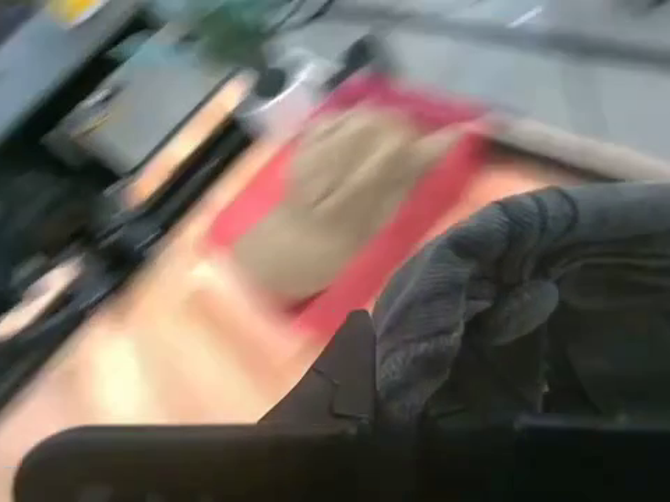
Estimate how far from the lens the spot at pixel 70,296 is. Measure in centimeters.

64.0cm from the camera.

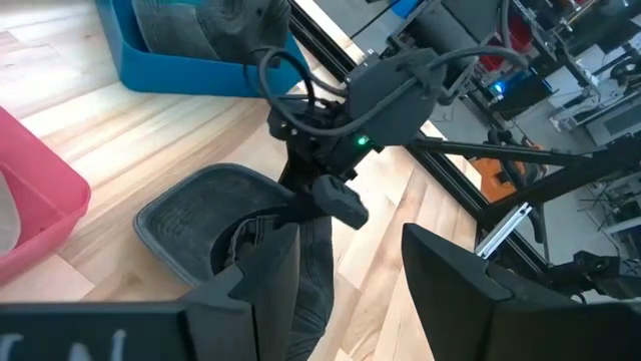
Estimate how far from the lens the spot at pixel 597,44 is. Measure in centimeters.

341.6cm from the camera.

